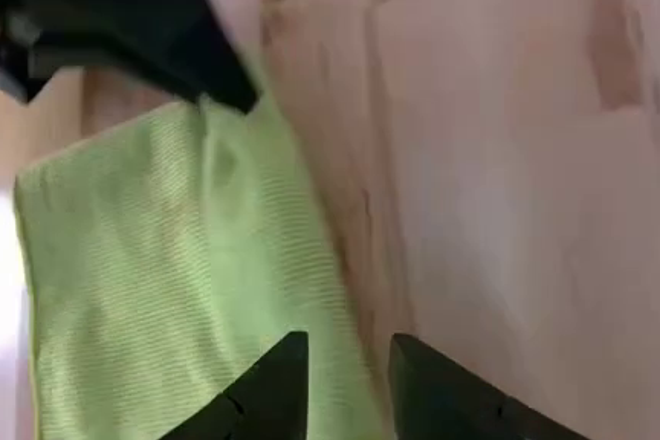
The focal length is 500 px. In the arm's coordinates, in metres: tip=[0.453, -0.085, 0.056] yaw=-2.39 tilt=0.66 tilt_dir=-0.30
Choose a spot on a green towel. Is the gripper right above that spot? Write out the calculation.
Green towel: pixel (181, 257)
Going straight down, the gripper lands at: (409, 364)
Error right in the image ≈ -0.081 m
Error up in the image ≈ 0.040 m
Image right, in the arm's axes = (cos(yaw), sin(yaw)) = (cos(-2.39), sin(-2.39)) = (-0.731, -0.683)
Image up, in the arm's axes = (-sin(yaw), cos(yaw)) = (0.683, -0.731)
Move = error right × image right + error up × image up = -0.081 × (-0.731, -0.683) + 0.040 × (0.683, -0.731) = (0.087, 0.026) m
Target = tip + move = (0.453, -0.085) + (0.087, 0.026) = (0.540, -0.059) m
Length of the move = √(0.087² + 0.026²) = 0.091 m
Lined up (within 0.02 m)? 0.091 ≥ 0.02, so no
